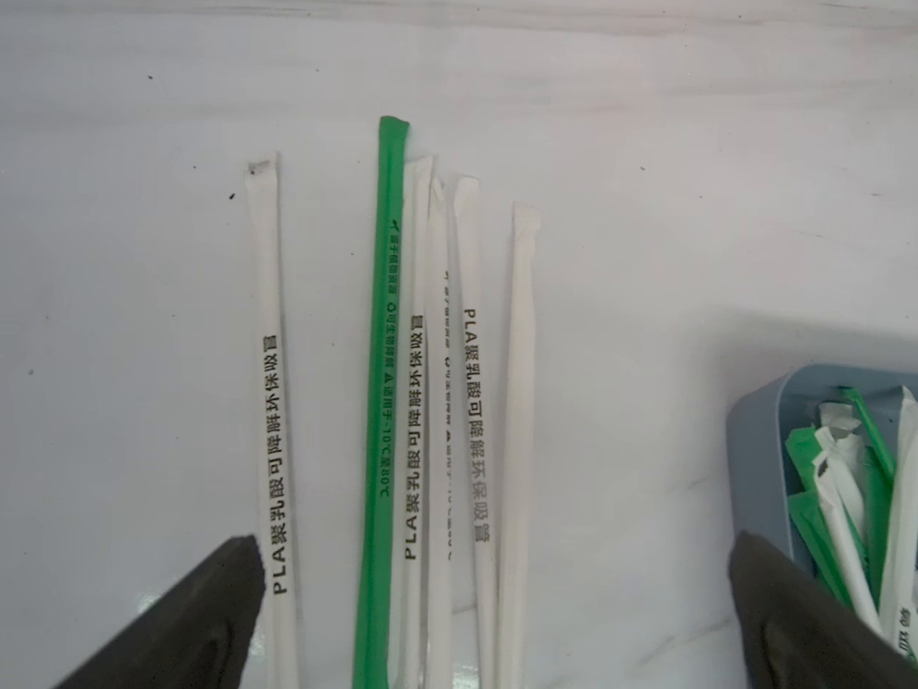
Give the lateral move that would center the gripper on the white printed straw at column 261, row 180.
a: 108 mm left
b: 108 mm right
a
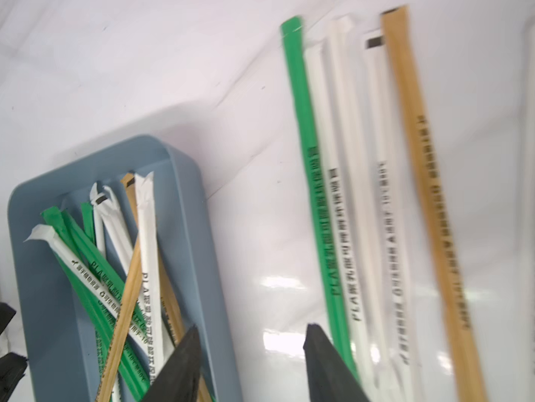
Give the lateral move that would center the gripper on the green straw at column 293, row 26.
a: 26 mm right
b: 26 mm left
a
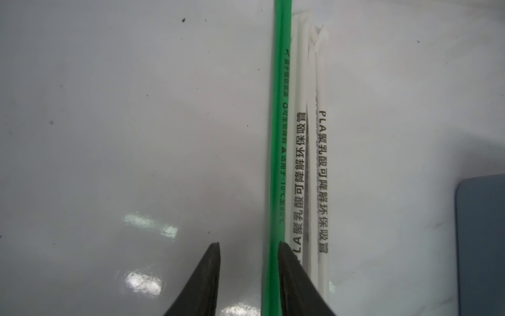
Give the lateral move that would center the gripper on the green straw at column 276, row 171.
17 mm right
